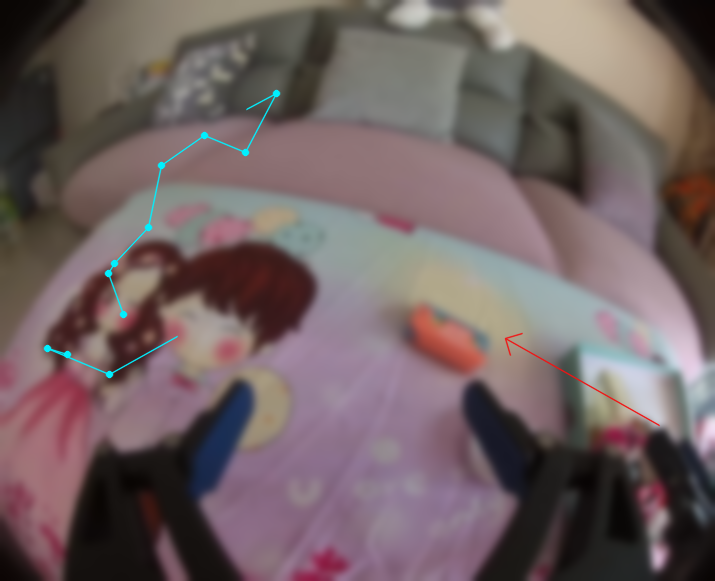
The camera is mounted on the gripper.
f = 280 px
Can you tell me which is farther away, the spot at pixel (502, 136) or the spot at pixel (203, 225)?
the spot at pixel (502, 136)

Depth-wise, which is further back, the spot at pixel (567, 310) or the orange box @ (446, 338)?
the spot at pixel (567, 310)

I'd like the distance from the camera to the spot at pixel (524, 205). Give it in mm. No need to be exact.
468 mm

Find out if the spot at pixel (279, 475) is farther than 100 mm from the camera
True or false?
true

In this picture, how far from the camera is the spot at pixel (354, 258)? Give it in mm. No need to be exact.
270 mm

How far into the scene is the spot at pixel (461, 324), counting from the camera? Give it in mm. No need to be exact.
215 mm

